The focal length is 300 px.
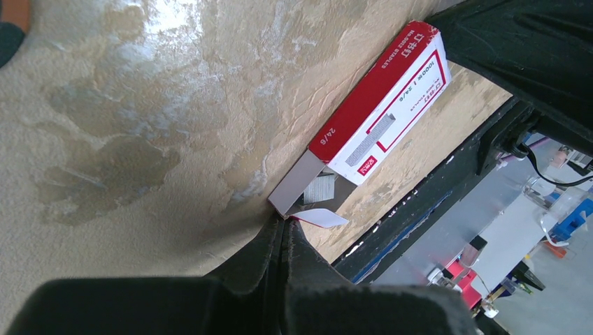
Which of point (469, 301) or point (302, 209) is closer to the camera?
point (302, 209)

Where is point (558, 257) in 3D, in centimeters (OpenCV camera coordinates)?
(193.0, 65.9, 222.8)

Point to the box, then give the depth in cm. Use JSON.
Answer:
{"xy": [381, 105], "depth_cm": 12.1}

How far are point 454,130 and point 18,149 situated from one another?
0.818 feet

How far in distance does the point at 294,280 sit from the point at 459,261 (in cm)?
83.2

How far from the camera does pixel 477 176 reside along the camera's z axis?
340 mm

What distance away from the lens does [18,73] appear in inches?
2.36

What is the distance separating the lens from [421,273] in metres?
0.519

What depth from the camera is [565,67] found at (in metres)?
0.105

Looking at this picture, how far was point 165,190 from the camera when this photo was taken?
0.099 m

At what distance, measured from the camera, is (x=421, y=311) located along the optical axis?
3.1cm

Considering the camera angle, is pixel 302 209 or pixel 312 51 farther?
pixel 302 209

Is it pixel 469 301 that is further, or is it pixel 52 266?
pixel 469 301

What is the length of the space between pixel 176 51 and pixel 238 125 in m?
0.032

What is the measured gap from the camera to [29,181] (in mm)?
72

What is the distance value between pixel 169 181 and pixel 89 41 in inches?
1.83

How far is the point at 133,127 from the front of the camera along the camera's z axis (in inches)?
3.16

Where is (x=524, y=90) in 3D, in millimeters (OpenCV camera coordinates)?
(84, -30, 112)
